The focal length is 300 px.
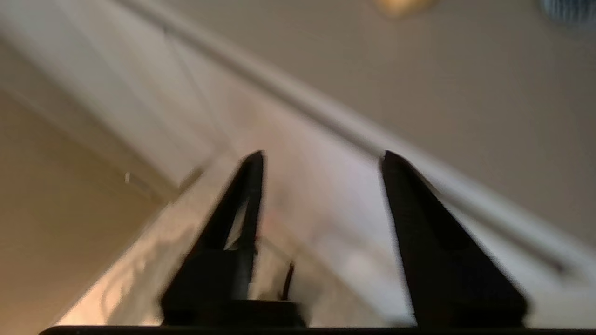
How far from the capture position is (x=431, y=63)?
235mm

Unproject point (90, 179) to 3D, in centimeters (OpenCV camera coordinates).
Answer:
(-67.9, 3.2, 96.7)

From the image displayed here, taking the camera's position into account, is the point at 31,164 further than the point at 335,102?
Yes

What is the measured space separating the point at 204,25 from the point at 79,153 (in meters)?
0.835

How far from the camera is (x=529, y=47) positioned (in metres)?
0.233

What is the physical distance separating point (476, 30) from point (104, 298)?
1598 mm

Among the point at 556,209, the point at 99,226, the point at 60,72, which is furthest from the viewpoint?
the point at 99,226

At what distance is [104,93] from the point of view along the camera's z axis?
85.9 centimetres

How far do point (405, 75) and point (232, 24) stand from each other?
0.546 ft

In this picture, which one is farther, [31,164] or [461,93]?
[31,164]

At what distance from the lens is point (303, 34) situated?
0.263 meters

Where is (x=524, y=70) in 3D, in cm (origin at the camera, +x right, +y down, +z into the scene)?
(17.1, -7.5, 22.4)

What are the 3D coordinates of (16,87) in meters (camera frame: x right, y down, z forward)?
(-0.642, -0.188, 0.677)

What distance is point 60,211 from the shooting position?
36.80 inches

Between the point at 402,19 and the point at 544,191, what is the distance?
174 mm

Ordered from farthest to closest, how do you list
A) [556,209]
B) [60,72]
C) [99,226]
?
1. [99,226]
2. [60,72]
3. [556,209]

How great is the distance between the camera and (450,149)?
0.665 ft

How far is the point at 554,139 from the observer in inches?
7.82

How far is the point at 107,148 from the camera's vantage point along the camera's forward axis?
0.956m

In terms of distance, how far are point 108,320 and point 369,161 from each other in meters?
1.417

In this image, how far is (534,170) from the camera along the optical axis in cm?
19.1

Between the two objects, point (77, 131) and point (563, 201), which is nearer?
point (563, 201)

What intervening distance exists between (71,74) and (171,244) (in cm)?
86.2
